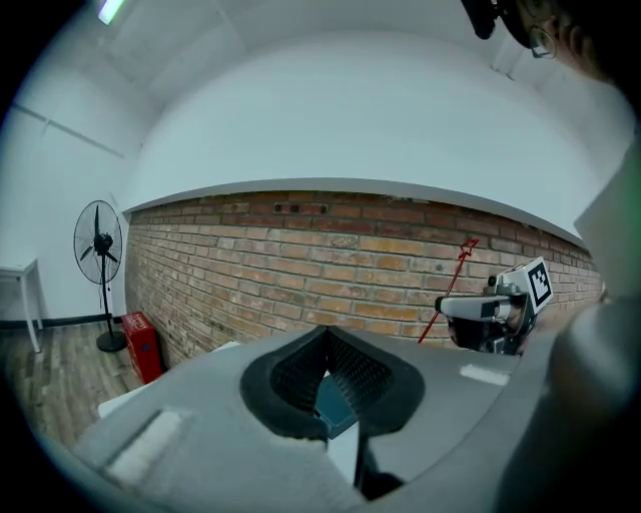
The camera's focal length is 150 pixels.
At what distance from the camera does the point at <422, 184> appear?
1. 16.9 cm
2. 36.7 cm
2. 36.7 cm
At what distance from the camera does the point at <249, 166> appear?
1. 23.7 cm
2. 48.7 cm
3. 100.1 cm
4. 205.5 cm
2. 48.7 cm
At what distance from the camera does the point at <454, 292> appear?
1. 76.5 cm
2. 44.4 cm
2. 44.4 cm
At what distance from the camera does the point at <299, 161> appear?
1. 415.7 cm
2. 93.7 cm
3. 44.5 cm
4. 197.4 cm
3. 44.5 cm
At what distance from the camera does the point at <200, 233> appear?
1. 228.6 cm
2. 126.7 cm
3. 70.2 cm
3. 70.2 cm
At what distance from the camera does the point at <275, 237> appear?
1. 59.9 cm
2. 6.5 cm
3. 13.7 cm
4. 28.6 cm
1. 59.9 cm
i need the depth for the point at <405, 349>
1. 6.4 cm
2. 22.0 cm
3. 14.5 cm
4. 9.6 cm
1. 6.4 cm
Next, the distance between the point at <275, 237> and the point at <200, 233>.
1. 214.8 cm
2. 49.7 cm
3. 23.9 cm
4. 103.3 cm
2. 49.7 cm
